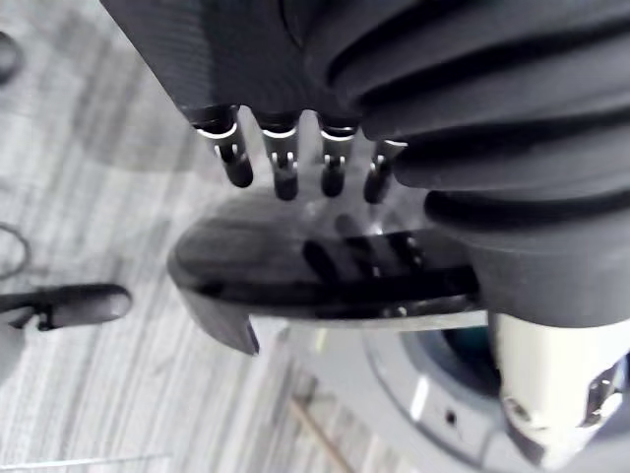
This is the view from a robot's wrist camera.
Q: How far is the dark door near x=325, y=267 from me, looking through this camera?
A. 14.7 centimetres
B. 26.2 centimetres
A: A. 14.7 centimetres
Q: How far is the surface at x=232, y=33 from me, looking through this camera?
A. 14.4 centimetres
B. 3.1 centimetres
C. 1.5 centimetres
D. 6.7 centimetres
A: D. 6.7 centimetres
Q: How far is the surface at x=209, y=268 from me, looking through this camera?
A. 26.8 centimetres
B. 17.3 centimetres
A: B. 17.3 centimetres
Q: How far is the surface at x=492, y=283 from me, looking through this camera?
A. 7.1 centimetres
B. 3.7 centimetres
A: A. 7.1 centimetres
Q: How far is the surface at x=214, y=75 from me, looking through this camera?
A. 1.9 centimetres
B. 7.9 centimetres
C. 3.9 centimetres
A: B. 7.9 centimetres
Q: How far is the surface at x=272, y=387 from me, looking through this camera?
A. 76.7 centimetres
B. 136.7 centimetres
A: A. 76.7 centimetres
